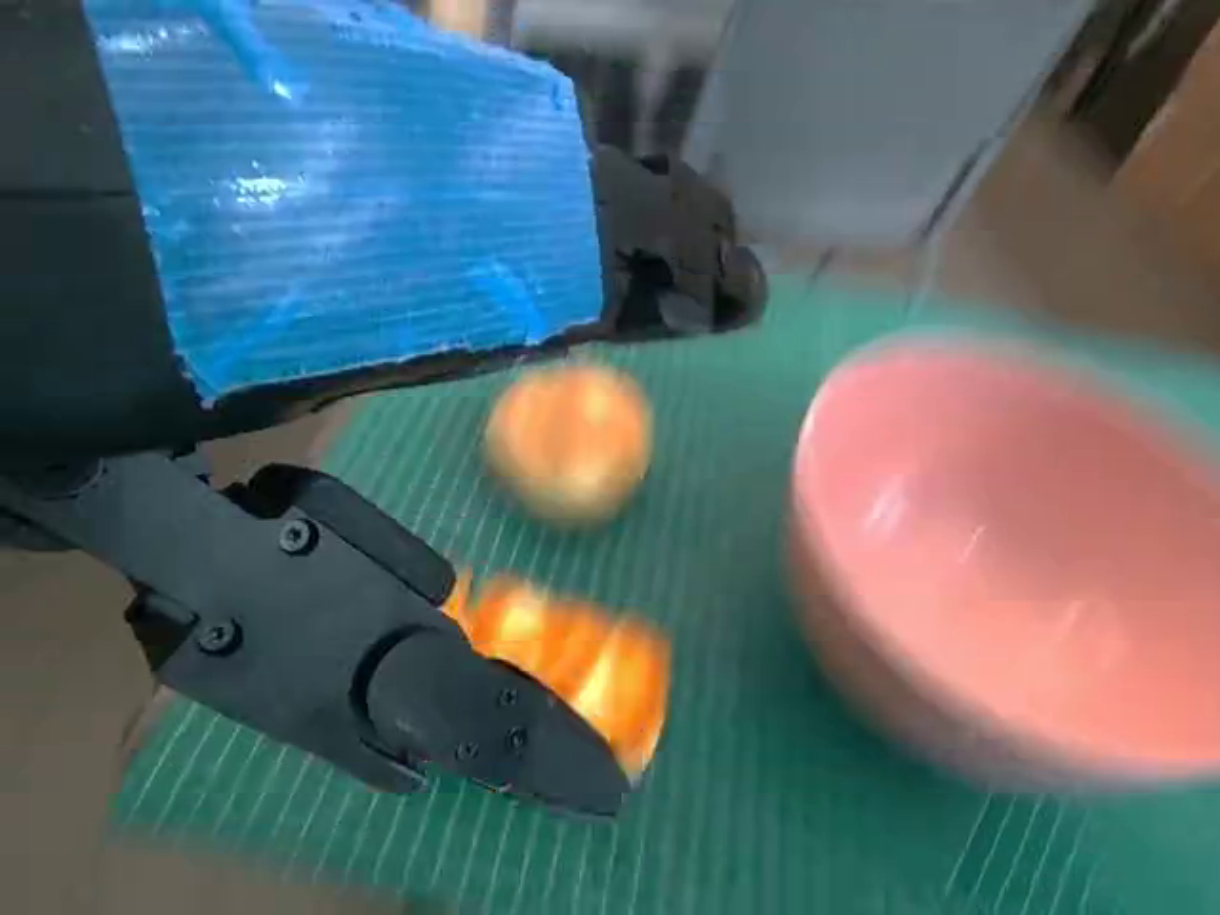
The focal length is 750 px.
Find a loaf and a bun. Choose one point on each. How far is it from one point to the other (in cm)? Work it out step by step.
Loaf: pixel (574, 658), depth ≈ 26.2 cm
Bun: pixel (567, 439), depth ≈ 33.1 cm
Gap in the image plane ≈ 7.9 cm
Depth gap = 33.1 - 26.2 = 6.9 cm
Total distance = sqrt(gap in the image plane^2 + depth gap^2) = sqrt(7.9^2 + 6.9^2) = 10.5 cm
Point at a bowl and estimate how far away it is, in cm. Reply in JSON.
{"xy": [1011, 574], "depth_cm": 34.7}
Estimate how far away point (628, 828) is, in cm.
26.7
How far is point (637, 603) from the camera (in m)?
0.329
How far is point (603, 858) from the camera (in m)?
0.259
